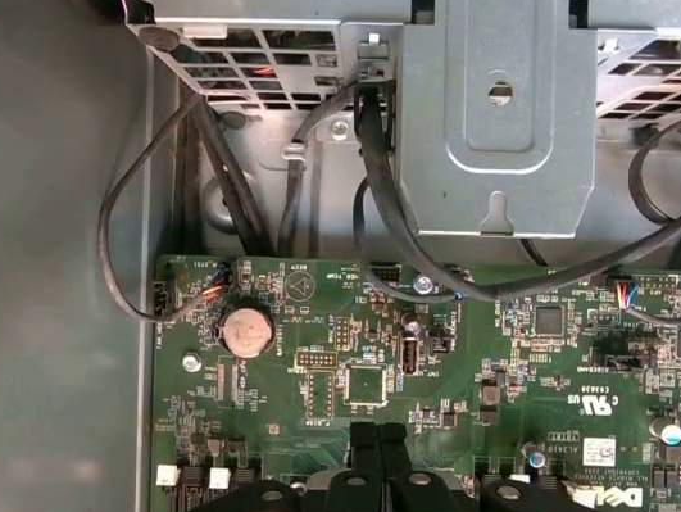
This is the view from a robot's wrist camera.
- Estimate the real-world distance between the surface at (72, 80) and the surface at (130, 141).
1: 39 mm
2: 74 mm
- 1: 39 mm
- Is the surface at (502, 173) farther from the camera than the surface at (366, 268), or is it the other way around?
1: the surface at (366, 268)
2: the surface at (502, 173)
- 1: the surface at (366, 268)
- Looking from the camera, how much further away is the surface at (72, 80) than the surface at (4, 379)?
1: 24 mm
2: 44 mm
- 1: 24 mm
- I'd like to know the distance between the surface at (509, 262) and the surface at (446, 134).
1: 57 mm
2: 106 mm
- 2: 106 mm
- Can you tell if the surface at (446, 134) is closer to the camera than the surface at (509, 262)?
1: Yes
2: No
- 1: Yes
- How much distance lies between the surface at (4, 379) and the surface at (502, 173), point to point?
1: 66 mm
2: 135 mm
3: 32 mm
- 2: 135 mm
